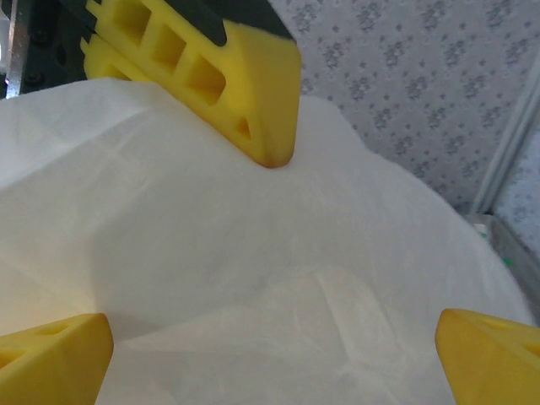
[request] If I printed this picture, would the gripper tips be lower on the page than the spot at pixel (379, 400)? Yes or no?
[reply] No.
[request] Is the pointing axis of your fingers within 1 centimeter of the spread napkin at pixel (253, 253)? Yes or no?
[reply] No
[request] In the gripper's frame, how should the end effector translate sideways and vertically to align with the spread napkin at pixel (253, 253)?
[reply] You'd move 6 millimeters left and 21 millimeters up.
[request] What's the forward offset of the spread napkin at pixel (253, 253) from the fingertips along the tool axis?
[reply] Still 6 millimeters.
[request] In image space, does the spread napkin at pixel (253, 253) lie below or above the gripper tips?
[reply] In the image, the spread napkin at pixel (253, 253) is above the gripper tips.
